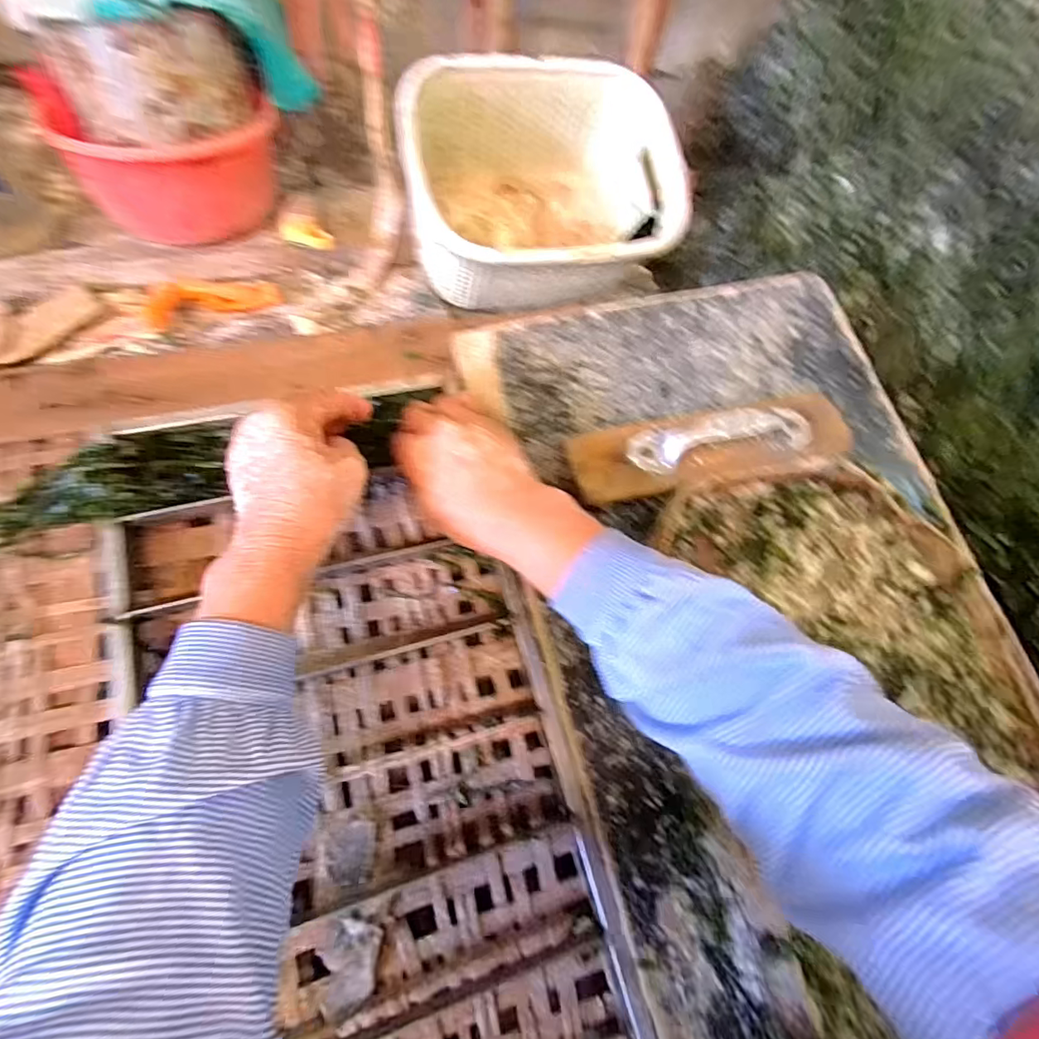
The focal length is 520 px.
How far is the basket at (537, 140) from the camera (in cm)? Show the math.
Endpoints: (402, 179), (690, 179)
Actual span ~ 27.4 cm
Apparent span = 690 - 402 = 288 px
Depth = focal length * actual span / apparent span = 520 * 27.4 / 288 = 49.5 cm
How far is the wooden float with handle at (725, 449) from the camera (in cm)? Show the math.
Endpoints: (571, 474), (847, 423)
Actual span ~ 20.3 cm
Apparent span = sqrt((847 - 571)**2 + (474 - 423)**2) = 281 px
Depth = focal length * actual span / apparent span = 520 * 20.3 / 281 = 37.6 cm
